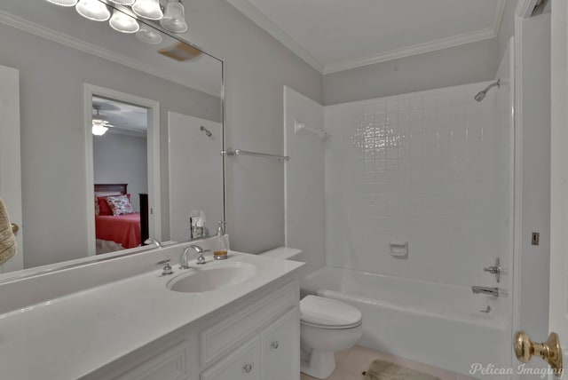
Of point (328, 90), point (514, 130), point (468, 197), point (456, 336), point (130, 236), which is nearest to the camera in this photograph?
point (130, 236)

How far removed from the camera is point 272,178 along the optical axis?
2260mm

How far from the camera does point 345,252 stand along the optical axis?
293 centimetres

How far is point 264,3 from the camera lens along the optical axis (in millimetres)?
1973

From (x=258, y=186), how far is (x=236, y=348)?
4.00 ft

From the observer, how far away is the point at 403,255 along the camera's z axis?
8.72ft

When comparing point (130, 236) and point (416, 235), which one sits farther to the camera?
point (416, 235)

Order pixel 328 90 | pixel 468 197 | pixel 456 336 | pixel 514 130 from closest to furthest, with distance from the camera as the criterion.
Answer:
pixel 514 130, pixel 456 336, pixel 468 197, pixel 328 90

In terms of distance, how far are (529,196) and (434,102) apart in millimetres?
1359

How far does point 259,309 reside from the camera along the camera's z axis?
1.20 meters

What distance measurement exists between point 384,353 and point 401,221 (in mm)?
1143

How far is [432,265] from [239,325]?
2.11m

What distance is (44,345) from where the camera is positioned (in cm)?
71

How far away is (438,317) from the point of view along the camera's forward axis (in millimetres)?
1919

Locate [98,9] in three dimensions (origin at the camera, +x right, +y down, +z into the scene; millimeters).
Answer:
(-770, -748, 1177)

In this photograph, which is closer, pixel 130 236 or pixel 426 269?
pixel 130 236

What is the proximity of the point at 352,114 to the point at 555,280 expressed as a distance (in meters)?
2.53

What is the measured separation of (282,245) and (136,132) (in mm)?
1454

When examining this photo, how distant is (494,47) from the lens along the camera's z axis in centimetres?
236

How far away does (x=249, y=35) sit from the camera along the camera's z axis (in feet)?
6.70

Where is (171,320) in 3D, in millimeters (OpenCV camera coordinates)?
(-336, 392, 850)

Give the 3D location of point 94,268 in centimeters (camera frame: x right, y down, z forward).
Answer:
(-76, 31, 114)

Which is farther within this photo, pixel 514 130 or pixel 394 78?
pixel 394 78
